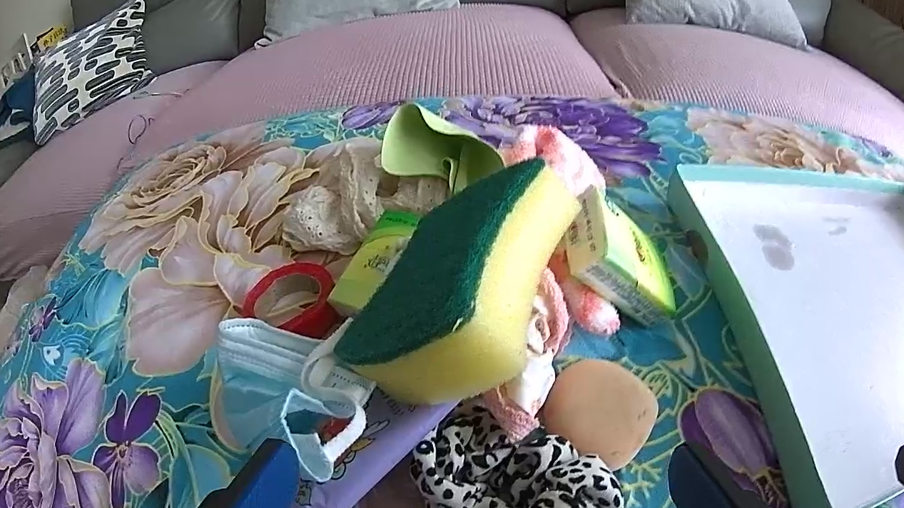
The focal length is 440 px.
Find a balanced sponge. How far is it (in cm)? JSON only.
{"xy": [441, 331], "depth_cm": 12.2}
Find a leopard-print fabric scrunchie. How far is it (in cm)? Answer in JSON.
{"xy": [465, 463], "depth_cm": 15.6}
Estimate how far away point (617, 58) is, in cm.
54.5
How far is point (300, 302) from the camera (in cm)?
24.4
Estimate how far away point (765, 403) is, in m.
0.177
